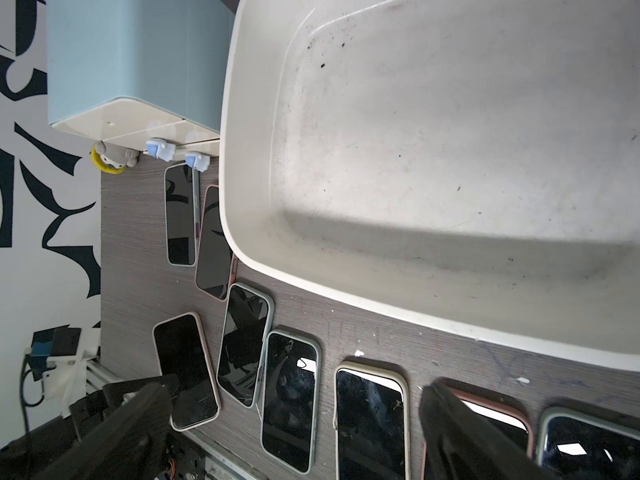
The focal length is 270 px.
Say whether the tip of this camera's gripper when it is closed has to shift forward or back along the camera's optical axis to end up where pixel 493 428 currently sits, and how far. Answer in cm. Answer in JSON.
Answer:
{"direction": "back", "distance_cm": 1.8}

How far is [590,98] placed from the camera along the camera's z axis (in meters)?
0.20

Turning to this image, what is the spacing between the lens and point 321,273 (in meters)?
0.25

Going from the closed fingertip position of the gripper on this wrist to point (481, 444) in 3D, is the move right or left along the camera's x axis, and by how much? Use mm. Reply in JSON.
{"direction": "right", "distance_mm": 48}

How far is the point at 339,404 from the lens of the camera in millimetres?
303

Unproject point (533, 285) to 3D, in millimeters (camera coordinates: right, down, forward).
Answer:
(163, 33, 218)

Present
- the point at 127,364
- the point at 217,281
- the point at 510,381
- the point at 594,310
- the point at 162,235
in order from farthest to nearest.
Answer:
the point at 127,364 > the point at 162,235 > the point at 217,281 > the point at 510,381 > the point at 594,310

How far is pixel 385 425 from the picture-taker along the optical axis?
0.916ft

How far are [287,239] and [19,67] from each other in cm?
58.8

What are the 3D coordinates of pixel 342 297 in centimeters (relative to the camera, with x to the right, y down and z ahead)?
(1.7, 4.3, 21.5)

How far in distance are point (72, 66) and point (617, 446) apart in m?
0.54

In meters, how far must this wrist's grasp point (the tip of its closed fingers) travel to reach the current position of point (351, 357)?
0.22

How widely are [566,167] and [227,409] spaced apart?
1.559ft

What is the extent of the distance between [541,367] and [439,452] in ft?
0.61

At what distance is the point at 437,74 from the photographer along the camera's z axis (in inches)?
9.48

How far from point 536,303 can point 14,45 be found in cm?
80.9

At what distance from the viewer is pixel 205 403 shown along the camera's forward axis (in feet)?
1.33

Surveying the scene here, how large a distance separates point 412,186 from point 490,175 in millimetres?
60

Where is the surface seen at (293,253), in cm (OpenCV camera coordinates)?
(-2.9, 1.3, 28.3)

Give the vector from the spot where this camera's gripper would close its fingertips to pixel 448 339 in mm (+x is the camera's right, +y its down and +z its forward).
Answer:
(122, 34, 158)

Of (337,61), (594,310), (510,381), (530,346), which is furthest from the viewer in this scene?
(337,61)

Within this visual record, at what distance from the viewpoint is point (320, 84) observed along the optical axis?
295 mm

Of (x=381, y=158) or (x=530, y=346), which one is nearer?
(x=530, y=346)

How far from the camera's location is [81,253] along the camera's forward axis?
53.7 cm

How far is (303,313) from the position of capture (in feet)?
1.08

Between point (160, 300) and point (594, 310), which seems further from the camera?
point (160, 300)

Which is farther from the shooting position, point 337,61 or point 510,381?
point 337,61
